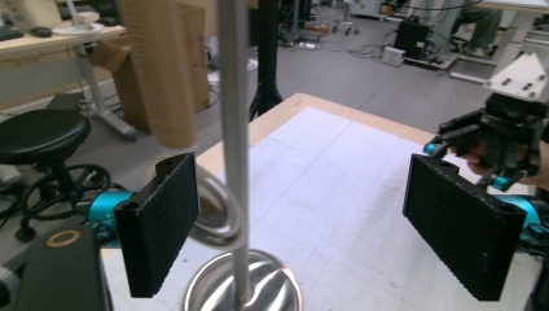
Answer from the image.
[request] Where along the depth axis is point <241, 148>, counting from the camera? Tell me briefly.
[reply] I'd say 0.20 m.
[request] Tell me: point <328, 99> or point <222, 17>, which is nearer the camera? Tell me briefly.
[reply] Point <222, 17> is in front.
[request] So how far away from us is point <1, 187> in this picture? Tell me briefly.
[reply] Approximately 1.32 m.
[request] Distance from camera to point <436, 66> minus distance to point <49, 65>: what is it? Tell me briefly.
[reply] 1.28 m, approximately.
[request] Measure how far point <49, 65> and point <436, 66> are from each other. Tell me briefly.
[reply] approx 3.20 m
